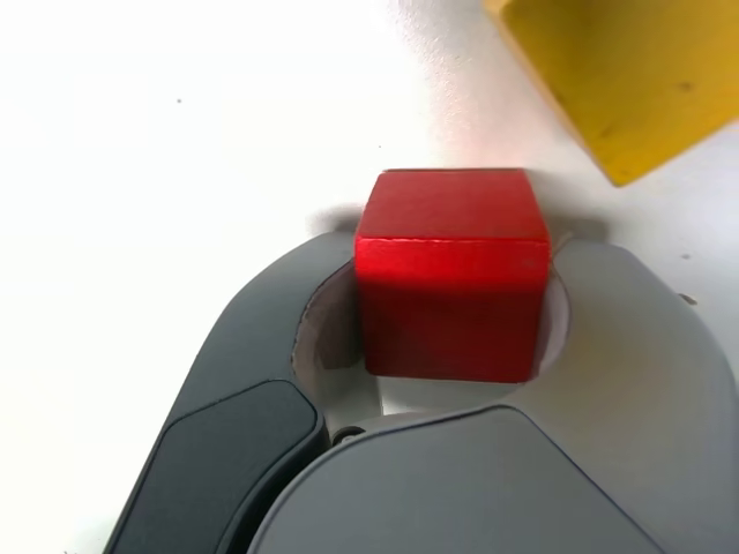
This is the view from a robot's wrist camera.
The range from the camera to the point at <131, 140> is 5.3in.
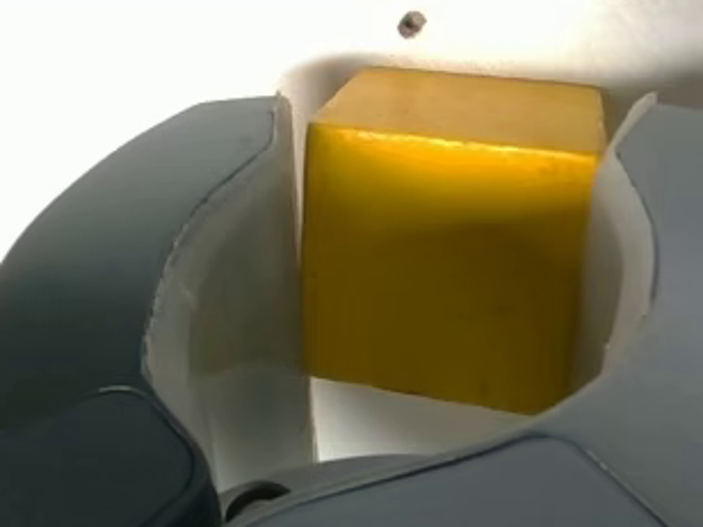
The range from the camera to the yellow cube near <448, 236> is 4.7in.
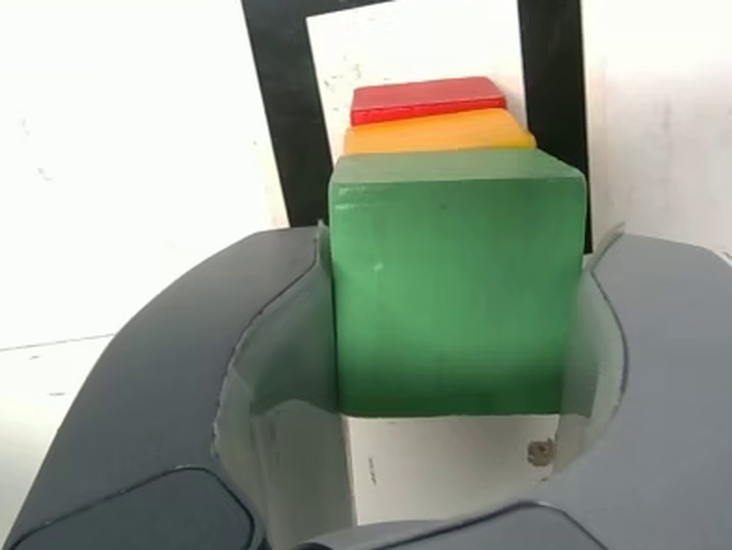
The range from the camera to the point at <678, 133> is 9.0in.
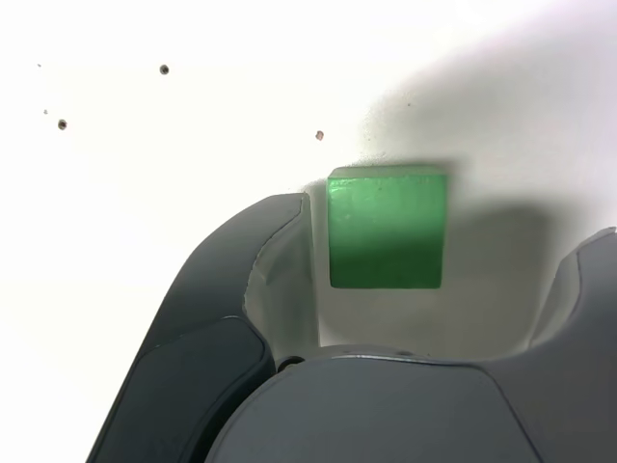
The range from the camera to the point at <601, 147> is 5.8in.
